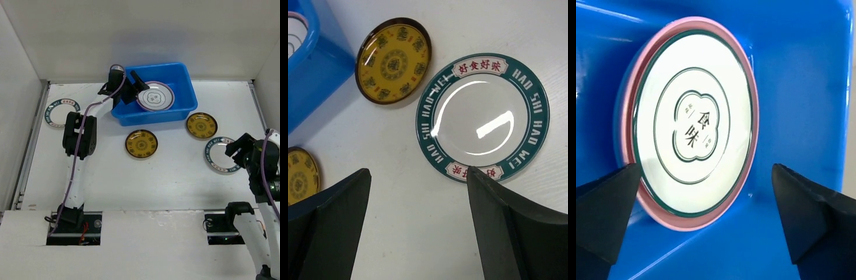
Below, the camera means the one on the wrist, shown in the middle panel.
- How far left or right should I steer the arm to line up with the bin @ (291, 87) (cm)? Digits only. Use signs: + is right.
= -21.2
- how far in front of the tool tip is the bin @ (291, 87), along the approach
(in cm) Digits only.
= 22.6
